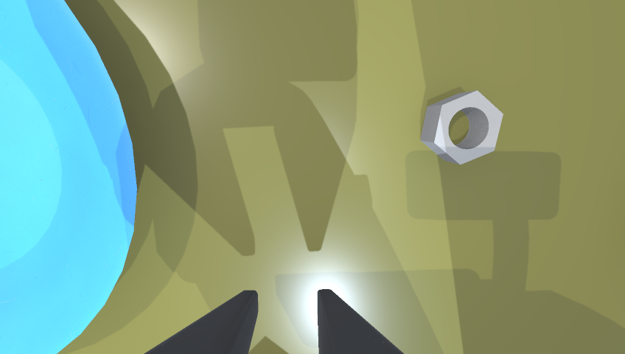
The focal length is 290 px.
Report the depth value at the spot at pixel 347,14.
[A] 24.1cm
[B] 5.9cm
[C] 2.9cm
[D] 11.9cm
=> [D]
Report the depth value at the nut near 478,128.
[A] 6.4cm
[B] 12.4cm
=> [B]
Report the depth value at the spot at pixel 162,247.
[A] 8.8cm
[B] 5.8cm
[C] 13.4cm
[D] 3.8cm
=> [C]
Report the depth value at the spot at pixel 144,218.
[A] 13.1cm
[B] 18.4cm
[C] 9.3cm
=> [A]
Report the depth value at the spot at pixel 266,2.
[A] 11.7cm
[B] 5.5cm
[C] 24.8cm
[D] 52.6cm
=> [A]
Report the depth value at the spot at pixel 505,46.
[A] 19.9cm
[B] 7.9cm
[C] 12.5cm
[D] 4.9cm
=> [C]
